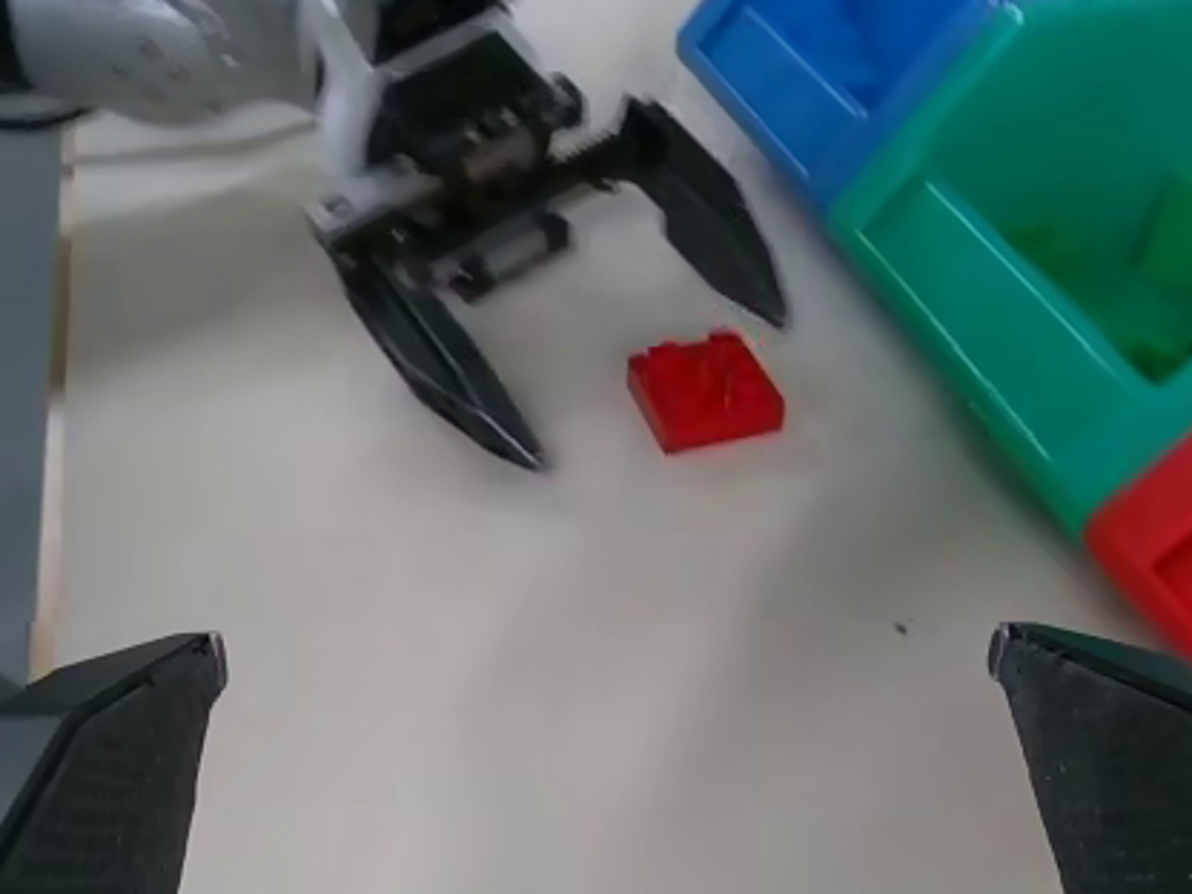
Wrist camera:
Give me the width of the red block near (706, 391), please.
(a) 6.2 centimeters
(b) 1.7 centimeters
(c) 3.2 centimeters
(c)
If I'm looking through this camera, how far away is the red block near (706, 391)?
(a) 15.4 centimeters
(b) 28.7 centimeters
(b)
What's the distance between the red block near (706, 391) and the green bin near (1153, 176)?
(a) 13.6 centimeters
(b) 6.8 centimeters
(a)
